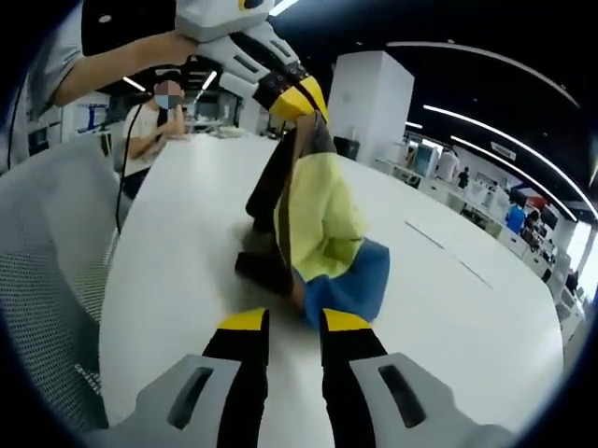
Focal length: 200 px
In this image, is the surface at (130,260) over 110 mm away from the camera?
Yes.

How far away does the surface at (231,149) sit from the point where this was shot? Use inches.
I'd estimate 34.2 in.

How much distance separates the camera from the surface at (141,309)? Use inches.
Close to 5.0 in.

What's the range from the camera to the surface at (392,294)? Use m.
About 0.213 m.

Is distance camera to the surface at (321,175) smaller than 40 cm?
Yes.

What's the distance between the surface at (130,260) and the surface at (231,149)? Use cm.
Looks like 81.5 cm.

